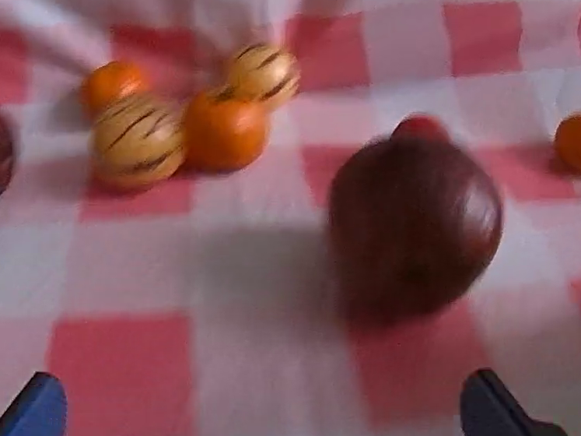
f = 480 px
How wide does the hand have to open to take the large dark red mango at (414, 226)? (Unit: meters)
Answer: About 0.064 meters.
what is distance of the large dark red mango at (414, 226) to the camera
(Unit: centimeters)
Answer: About 14.4 centimeters.
